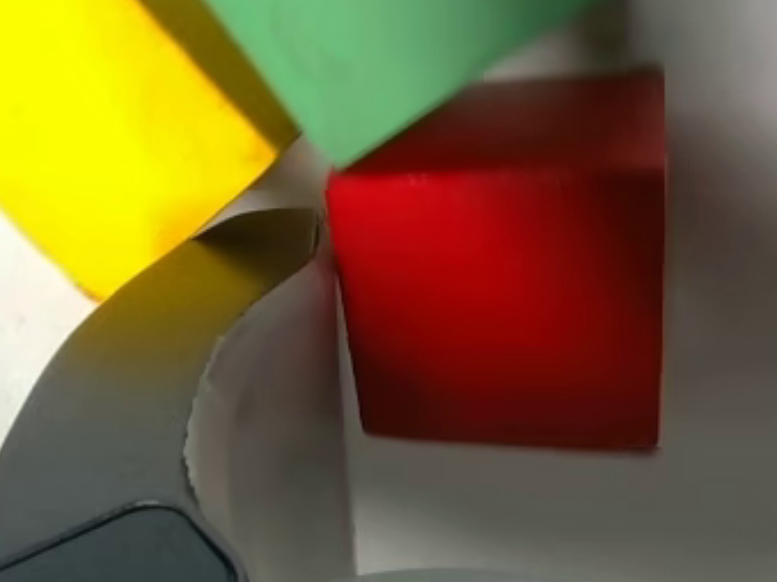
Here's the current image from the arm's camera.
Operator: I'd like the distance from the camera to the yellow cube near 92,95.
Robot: Around 11.5 cm.
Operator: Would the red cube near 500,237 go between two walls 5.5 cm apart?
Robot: yes
